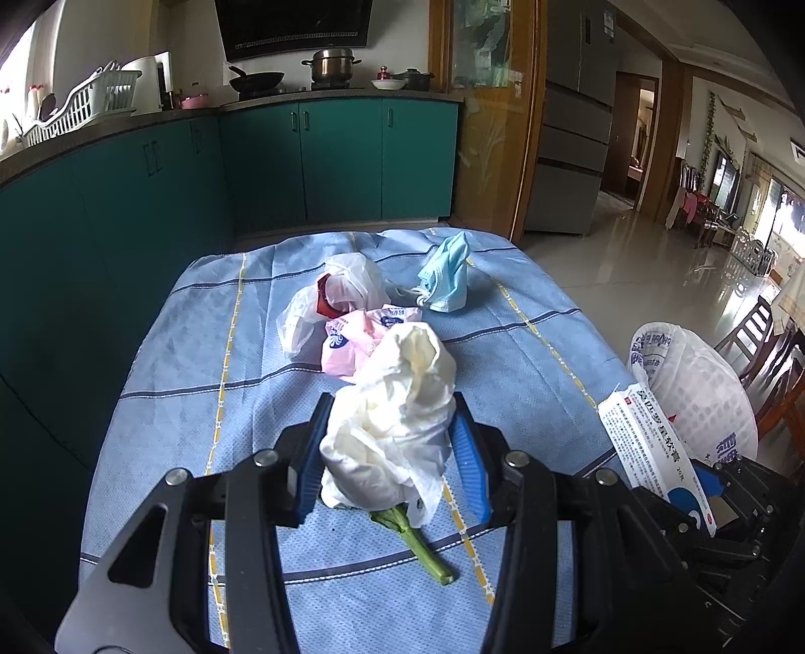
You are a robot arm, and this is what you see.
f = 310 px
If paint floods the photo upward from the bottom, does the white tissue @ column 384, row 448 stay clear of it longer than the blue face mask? no
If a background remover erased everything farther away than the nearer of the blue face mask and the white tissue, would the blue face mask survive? no
